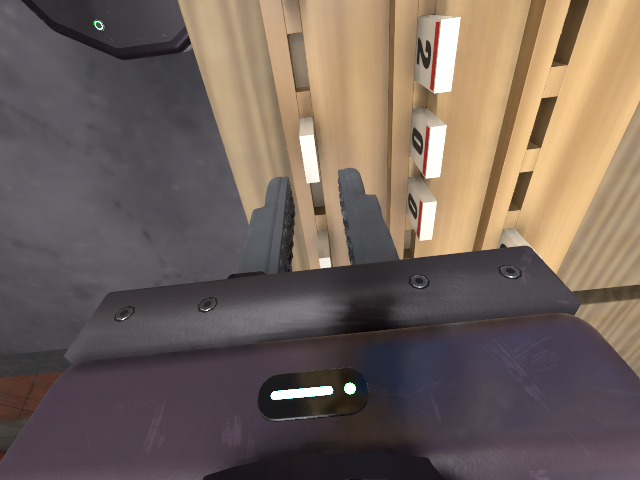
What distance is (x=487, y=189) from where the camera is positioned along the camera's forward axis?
27.1 cm

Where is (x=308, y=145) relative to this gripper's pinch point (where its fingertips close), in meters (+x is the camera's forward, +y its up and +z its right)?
(0.054, 0.040, -0.006)

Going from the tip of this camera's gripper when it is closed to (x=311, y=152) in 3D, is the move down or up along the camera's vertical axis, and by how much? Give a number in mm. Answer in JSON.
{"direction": "up", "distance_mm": 36}

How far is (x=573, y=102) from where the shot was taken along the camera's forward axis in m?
0.21

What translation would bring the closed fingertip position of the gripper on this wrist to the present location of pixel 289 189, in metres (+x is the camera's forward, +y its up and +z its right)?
(-0.008, -0.001, -0.013)

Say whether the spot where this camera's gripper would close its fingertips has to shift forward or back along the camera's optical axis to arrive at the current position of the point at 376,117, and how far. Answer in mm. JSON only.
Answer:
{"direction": "forward", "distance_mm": 84}

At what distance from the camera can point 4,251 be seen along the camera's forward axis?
1339 millimetres

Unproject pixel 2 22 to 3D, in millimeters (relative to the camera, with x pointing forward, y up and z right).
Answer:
(857, 607, -886)

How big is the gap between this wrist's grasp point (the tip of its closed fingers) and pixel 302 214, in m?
0.14

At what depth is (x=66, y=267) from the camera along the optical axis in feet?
4.61

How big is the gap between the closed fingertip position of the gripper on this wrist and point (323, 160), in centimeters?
11.3

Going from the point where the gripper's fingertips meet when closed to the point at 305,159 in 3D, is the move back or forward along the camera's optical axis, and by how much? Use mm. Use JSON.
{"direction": "forward", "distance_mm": 60}

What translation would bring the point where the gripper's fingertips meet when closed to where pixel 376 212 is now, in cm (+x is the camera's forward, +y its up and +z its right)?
(-4.3, -1.6, 2.4)

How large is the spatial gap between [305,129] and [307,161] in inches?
0.90

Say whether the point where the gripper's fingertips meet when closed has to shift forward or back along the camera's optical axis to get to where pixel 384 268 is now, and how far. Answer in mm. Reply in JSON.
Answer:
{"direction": "back", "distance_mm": 85}

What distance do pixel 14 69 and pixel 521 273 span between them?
1393 mm

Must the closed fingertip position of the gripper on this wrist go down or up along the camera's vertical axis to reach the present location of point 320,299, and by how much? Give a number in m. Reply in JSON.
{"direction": "down", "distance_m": 0.040}

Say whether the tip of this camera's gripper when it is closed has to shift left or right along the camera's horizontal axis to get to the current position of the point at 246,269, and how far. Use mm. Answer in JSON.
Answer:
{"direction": "left", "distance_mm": 22}

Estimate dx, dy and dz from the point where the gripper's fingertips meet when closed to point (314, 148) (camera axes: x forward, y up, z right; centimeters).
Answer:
(5.5, 3.8, -0.2)
